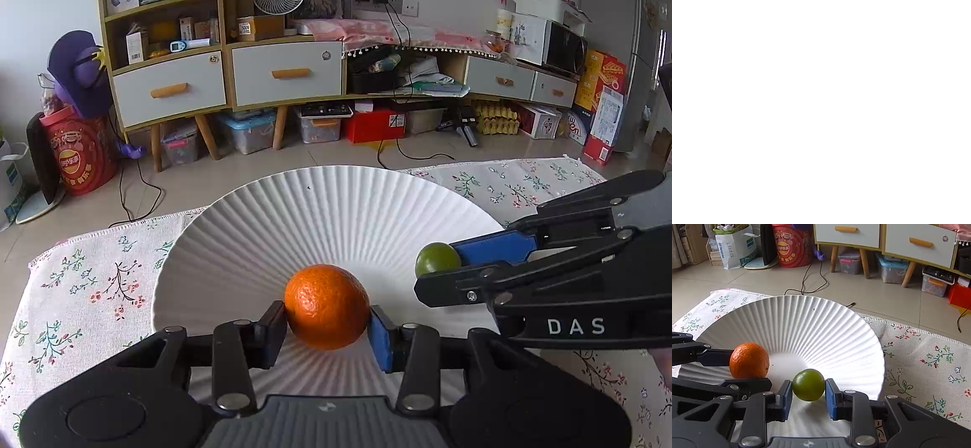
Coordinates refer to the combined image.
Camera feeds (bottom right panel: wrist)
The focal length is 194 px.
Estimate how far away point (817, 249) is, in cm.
109.0
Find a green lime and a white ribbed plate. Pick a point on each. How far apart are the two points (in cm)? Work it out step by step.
Green lime: pixel (808, 384), depth ≈ 13.3 cm
White ribbed plate: pixel (809, 324), depth ≈ 22.7 cm
Gap across the image ≈ 4.9 cm
Depth gap = 22.7 - 13.3 = 9.4 cm
Straight-line distance = √(gap across the image² + depth gap²) = √(4.9² + 9.4²) = 10.6 cm
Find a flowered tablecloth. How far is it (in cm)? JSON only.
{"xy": [952, 371], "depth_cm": 18.0}
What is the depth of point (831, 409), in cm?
9.7
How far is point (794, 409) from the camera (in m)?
0.16
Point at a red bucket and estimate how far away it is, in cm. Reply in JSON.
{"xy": [792, 246], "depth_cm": 111.9}
